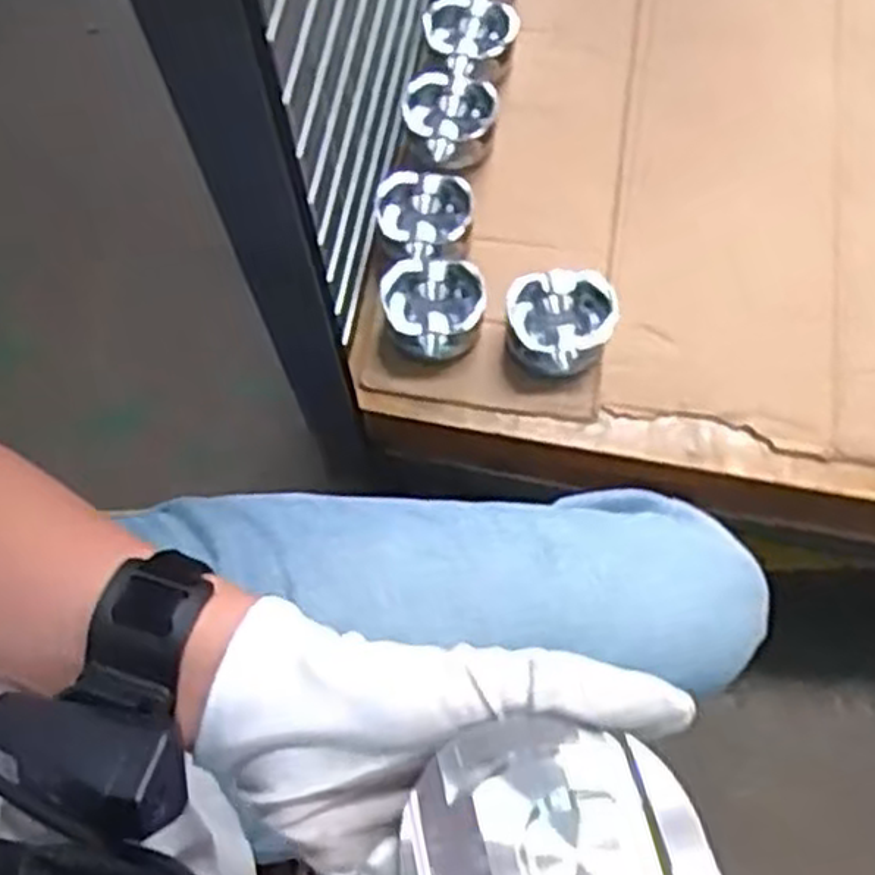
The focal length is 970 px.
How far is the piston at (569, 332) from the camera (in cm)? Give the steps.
Endpoints: (505, 320), (618, 320)
Actual size ≈ 9.6 cm
Size in pixels = 618 − 505 = 113 px
Distance = focal length × actual size / size in pixels = 970 × 9.6 / 113 = 82.4 cm
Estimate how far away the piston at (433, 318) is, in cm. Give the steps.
Endpoints: (433, 257), (433, 366)
Actual size ≈ 9.4 cm
Size in pixels = 366 − 257 = 109 px
Distance = focal length × actual size / size in pixels = 970 × 9.4 / 109 = 83.7 cm
